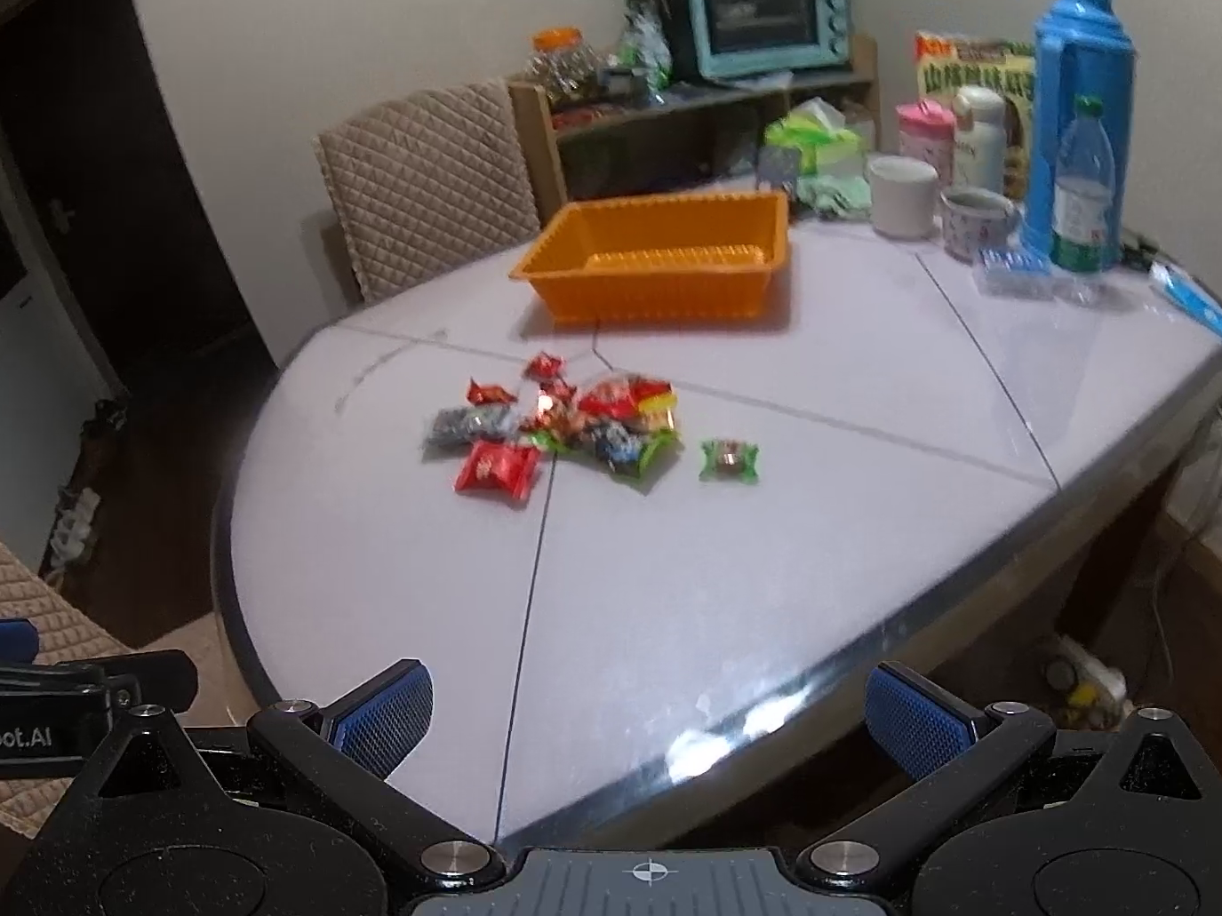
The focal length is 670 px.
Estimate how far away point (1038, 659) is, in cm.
63.1
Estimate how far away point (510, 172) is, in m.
1.32
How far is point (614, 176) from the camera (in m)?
1.64
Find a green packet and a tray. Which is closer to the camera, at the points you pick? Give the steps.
Green packet: at (730, 458), depth ≈ 47.9 cm
Tray: at (659, 283), depth ≈ 62.2 cm
Comparison: 47.9 < 62.2
Closer: green packet
